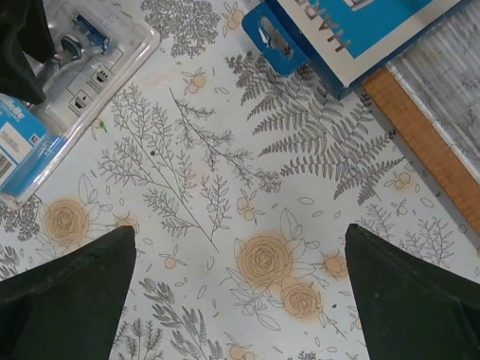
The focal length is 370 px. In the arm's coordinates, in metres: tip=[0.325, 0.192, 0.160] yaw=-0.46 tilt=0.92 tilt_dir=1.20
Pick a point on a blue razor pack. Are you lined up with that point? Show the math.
Blue razor pack: at (341, 14)
Going straight down, the gripper lands at: (264, 219)
Offset right in the picture ≈ 0.053 m
Offset up in the picture ≈ 0.130 m
Picture right, in the arm's axes = (cos(yaw), sin(yaw)) = (cos(-0.46), sin(-0.46)) = (0.896, -0.444)
Picture up, in the arm's axes = (-sin(yaw), cos(yaw)) = (0.444, 0.896)
Move = offset right * picture right + offset up * picture up = 0.053 * (0.896, -0.444) + 0.130 * (0.444, 0.896) = (0.105, 0.093) m
New position = tip + move = (0.325, 0.192) + (0.105, 0.093) = (0.430, 0.285) m
Length of the move = sqrt(0.105^2 + 0.093^2) = 0.140 m
Lined up (within 0.02 m)? 0.140 >= 0.02, so no
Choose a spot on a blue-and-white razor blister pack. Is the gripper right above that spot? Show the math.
Blue-and-white razor blister pack: at (10, 140)
Going straight down, the gripper lands at: (264, 219)
Offset right in the picture ≈ -0.204 m
Offset up in the picture ≈ 0.064 m
Picture right, in the arm's axes = (cos(yaw), sin(yaw)) = (cos(-0.46), sin(-0.46)) = (0.896, -0.444)
Picture up, in the arm's axes = (-sin(yaw), cos(yaw)) = (0.444, 0.896)
Move = offset right * picture right + offset up * picture up = -0.204 * (0.896, -0.444) + 0.064 * (0.444, 0.896) = (-0.154, 0.148) m
New position = tip + move = (0.325, 0.192) + (-0.154, 0.148) = (0.171, 0.340) m
Length of the move = sqrt((-0.154)^2 + 0.148^2) = 0.214 m
Lined up (within 0.02 m)? 0.214 >= 0.02, so no
